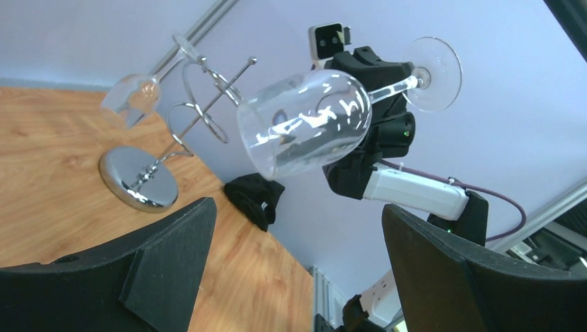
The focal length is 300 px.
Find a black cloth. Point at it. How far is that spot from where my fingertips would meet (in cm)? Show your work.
Where the fingertips would meet: at (297, 206), depth ~ 14.9 cm
Black cloth: at (253, 193), depth ~ 79.0 cm
Ahead = object depth - fingertip depth = 79.0 - 14.9 = 64.1 cm
Right of the fingertips ~ -11.8 cm
Down from the fingertips ~ 4.6 cm
Total distance = sqrt(ahead**2 + right**2 + down**2) = sqrt(64.1**2 + (-11.8)**2 + 4.6**2) = 65.3 cm
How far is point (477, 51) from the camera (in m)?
0.775
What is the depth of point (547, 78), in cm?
77.7
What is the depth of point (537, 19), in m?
0.749
